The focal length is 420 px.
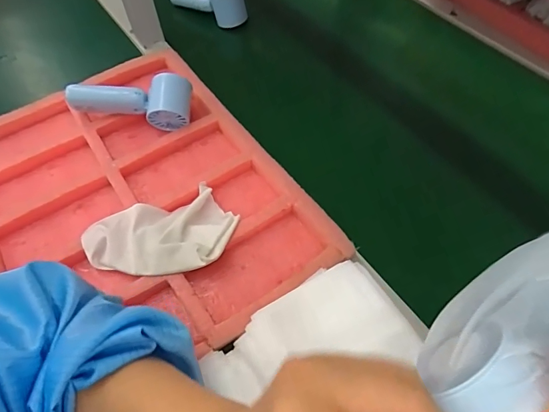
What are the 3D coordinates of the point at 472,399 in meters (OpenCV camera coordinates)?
(0.082, 0.080, 0.175)

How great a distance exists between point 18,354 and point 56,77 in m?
0.62

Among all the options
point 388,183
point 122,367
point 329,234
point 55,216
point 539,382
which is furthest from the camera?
point 388,183

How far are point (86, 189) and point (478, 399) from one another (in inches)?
17.92

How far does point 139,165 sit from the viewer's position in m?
0.52

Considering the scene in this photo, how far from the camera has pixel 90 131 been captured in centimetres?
53.8

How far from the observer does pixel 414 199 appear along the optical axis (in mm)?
952

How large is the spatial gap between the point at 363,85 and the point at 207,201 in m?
0.53

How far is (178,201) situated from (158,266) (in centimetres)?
8.9

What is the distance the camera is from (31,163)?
1.724ft

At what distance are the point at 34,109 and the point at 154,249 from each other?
11.99 inches

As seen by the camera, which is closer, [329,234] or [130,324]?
[130,324]

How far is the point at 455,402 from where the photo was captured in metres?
0.18

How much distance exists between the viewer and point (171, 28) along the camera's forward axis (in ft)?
2.71

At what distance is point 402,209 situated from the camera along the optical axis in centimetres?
97.1

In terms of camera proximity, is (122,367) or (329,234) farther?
(329,234)

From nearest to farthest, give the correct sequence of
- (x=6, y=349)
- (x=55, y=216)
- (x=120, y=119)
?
(x=6, y=349) → (x=55, y=216) → (x=120, y=119)

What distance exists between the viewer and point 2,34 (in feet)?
2.54

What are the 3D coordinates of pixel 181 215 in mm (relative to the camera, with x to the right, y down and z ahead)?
(-102, 10, 458)

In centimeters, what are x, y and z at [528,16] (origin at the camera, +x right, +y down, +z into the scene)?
(39.1, -29.2, 65.0)

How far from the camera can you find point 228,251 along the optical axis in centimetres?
45.2

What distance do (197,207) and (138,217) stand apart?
0.210 ft

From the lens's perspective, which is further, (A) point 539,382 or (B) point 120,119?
(B) point 120,119
